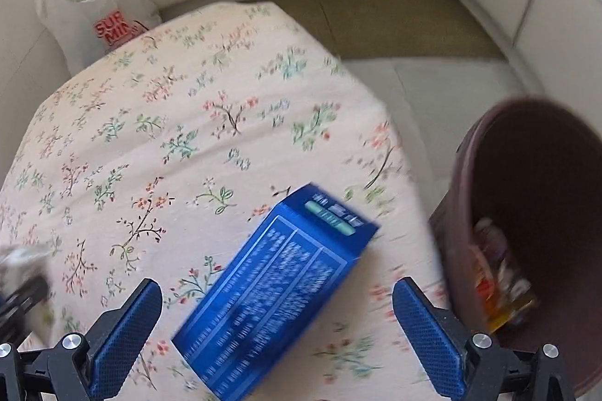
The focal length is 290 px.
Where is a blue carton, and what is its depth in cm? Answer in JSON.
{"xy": [276, 298], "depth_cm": 14.2}
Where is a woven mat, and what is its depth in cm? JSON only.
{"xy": [389, 22], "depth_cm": 61.0}
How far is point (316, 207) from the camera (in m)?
0.167
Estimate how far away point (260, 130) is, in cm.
23.0
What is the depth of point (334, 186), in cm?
20.2
